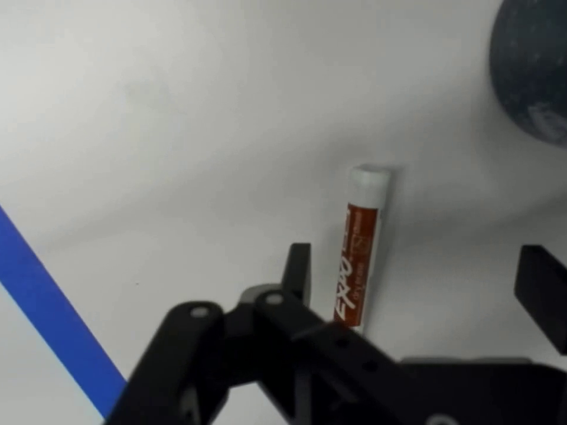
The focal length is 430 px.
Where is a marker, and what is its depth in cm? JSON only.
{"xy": [369, 177], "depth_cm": 20.6}
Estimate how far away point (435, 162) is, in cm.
21.9
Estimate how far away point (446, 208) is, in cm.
22.6
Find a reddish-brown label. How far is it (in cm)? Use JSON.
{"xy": [361, 216], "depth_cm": 20.5}
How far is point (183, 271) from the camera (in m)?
0.225
